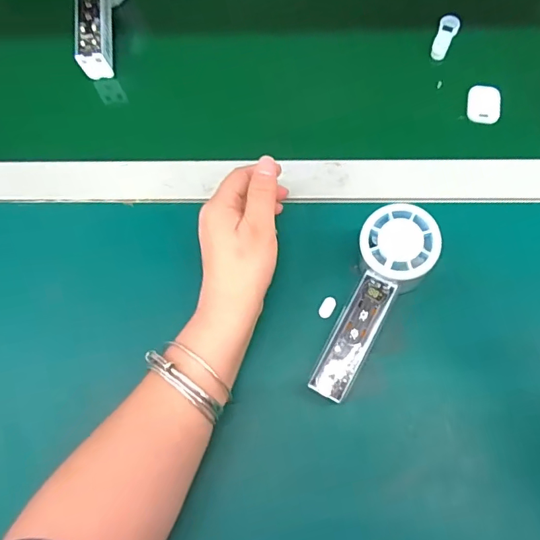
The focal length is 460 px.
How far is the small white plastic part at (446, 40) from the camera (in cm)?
47.3
